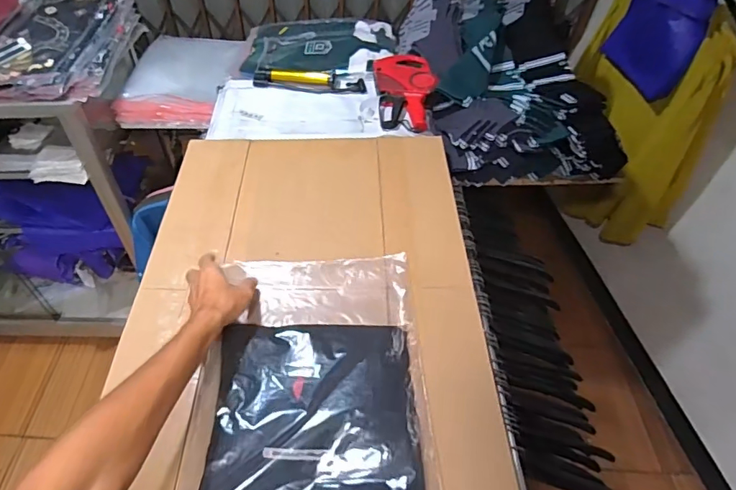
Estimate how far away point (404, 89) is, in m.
0.98
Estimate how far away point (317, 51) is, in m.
1.17
